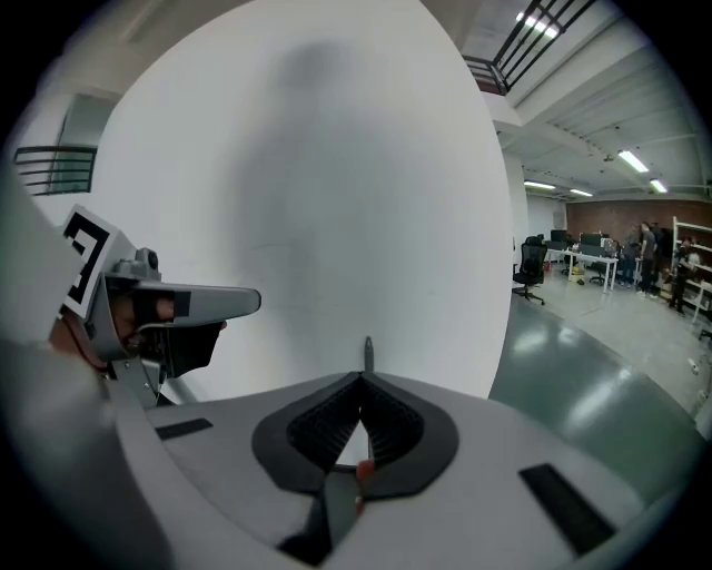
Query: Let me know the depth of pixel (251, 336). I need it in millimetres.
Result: about 392 mm
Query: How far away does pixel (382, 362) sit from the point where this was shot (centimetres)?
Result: about 36.2 cm
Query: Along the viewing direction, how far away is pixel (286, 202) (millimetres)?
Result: about 285 mm
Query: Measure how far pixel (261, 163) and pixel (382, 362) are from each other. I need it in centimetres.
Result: about 50.2 cm
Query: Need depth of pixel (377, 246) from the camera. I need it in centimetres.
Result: about 29.2 cm
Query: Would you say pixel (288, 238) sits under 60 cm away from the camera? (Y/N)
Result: Y
